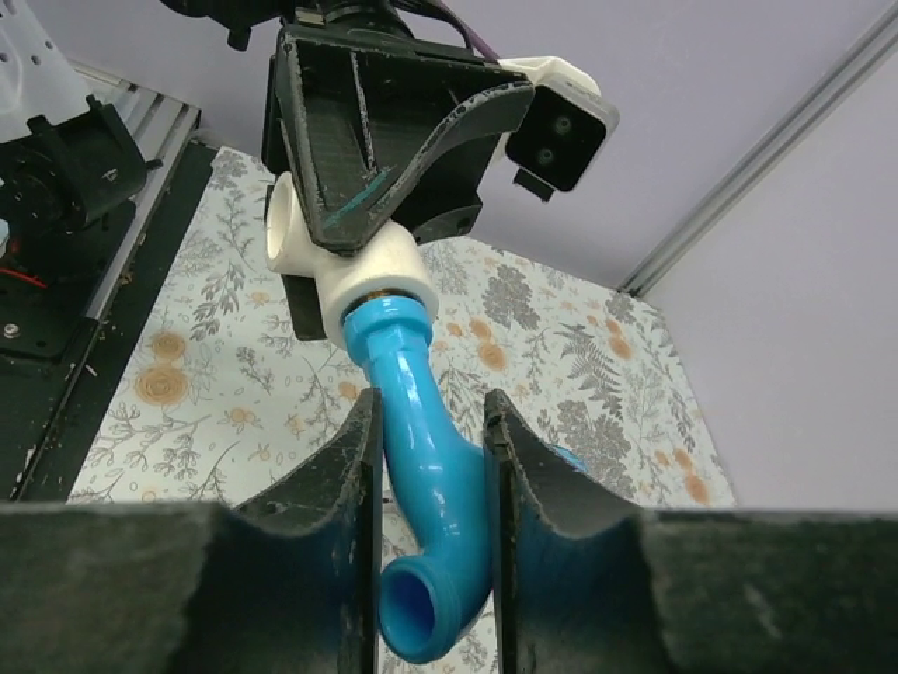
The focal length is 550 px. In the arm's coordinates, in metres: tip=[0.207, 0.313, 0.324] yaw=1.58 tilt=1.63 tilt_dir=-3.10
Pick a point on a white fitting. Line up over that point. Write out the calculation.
White fitting: at (387, 263)
Going straight down, the gripper lands at: (438, 403)
Offset right in the image ≈ -0.021 m
Offset up in the image ≈ 0.040 m
Image right, in the arm's axes = (cos(yaw), sin(yaw)) = (cos(1.58), sin(1.58)) = (-0.009, 1.000)
Image up, in the arm's axes = (-sin(yaw), cos(yaw)) = (-1.000, -0.009)
Move = offset right × image right + offset up × image up = -0.021 × (-0.009, 1.000) + 0.040 × (-1.000, -0.009) = (-0.040, -0.021) m
New position = tip + move = (0.207, 0.313) + (-0.040, -0.021) = (0.167, 0.292) m
Length of the move = √((-0.040)² + (-0.021)²) = 0.045 m
Lined up already (within 0.02 m)? 0.045 ≥ 0.02, so no
